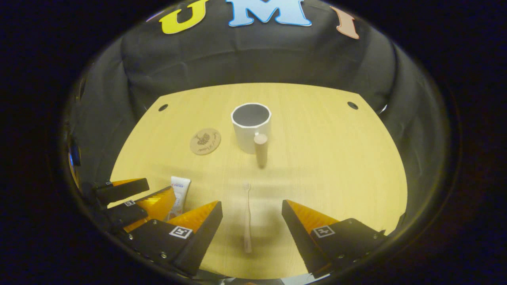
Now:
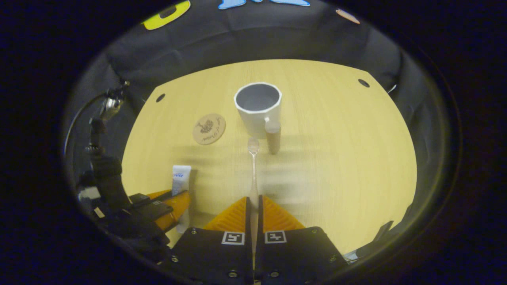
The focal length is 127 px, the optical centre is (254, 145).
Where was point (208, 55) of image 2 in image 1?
[212, 73]
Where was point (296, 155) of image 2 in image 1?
[283, 169]
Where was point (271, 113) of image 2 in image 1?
[260, 128]
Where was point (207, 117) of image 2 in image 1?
[205, 131]
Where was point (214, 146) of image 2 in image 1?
[208, 157]
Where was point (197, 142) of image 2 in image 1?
[193, 152]
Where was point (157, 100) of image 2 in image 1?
[159, 109]
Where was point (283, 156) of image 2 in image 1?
[270, 171]
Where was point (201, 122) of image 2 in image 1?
[199, 135]
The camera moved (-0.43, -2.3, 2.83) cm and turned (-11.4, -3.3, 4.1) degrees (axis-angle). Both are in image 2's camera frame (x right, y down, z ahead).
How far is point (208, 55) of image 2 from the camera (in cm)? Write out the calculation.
Same point in image 1: (212, 73)
Lens distortion: too large to triangulate
Depth by eye: about 42.5 cm
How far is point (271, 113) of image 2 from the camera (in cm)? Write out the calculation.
Same point in image 1: (260, 128)
Lens distortion: too large to triangulate
Depth by eye: about 19.4 cm
